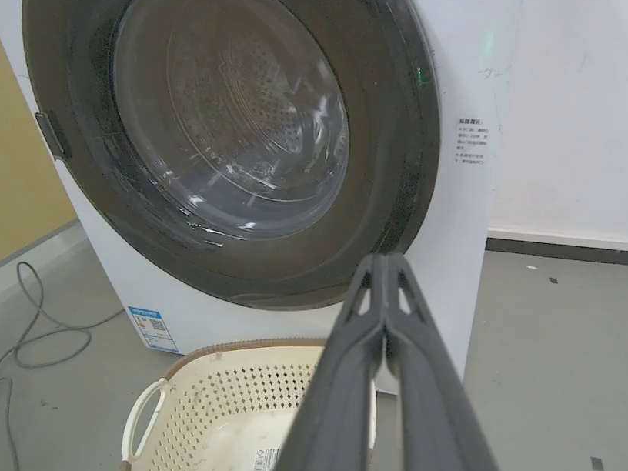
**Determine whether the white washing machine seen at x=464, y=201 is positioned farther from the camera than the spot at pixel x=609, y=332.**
Nope.

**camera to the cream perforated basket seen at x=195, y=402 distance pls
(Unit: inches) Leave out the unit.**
24.2

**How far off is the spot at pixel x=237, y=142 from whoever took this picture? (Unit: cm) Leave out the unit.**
52.8

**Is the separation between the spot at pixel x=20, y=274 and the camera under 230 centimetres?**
Yep.

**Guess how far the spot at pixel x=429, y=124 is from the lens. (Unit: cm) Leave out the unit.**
33.0

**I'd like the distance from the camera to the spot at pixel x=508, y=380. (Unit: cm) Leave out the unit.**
64.2

